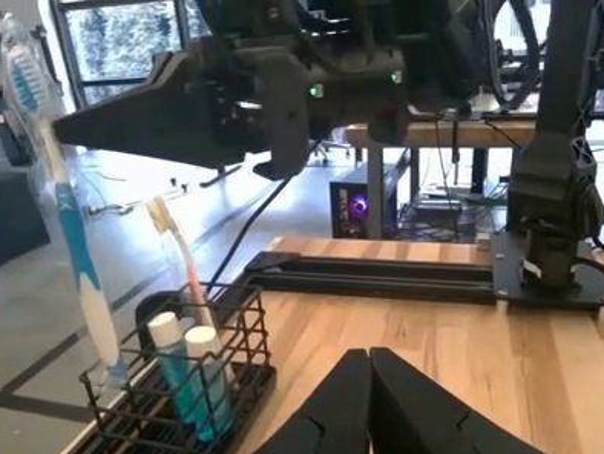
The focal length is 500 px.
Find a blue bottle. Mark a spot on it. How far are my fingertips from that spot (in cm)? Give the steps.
Where the fingertips would meet: pixel (372, 367), depth ≈ 11.0 cm
Blue bottle: pixel (203, 336), depth ≈ 36.0 cm
Ahead = object depth − fingertip depth = 36.0 − 11.0 = 25.0 cm
Right of the fingertips ≈ -10.0 cm
Down from the fingertips ≈ 2.1 cm
Straight-line distance = √(ahead² + right² + down²) = √(25.0² + (-10.0)² + 2.1²) = 27.0 cm
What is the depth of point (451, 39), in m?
0.317
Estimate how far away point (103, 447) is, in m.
0.376
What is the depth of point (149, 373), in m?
0.454
